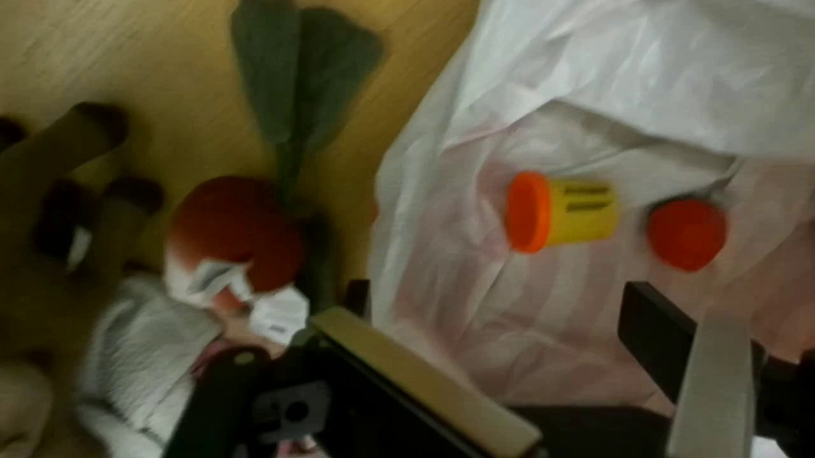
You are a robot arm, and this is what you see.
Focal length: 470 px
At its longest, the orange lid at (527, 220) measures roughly 5.0 cm.
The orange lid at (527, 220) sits 29.1 cm from the camera.
